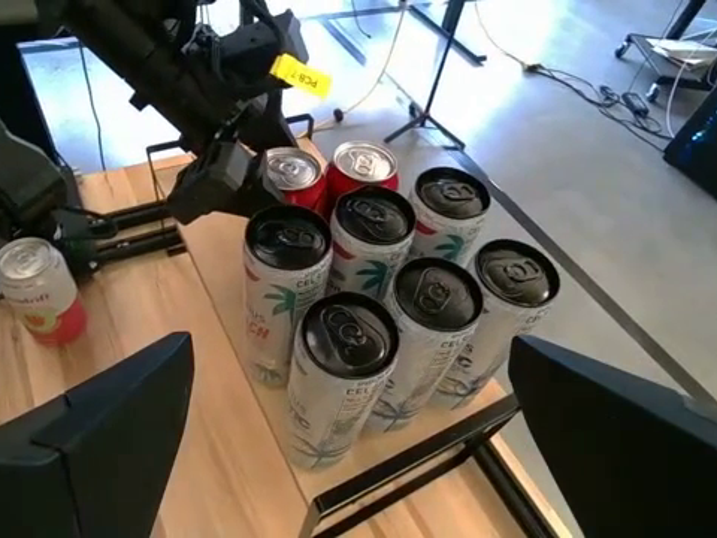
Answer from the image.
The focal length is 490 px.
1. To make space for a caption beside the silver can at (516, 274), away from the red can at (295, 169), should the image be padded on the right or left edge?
right
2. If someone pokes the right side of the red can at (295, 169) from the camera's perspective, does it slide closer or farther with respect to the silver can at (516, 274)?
farther
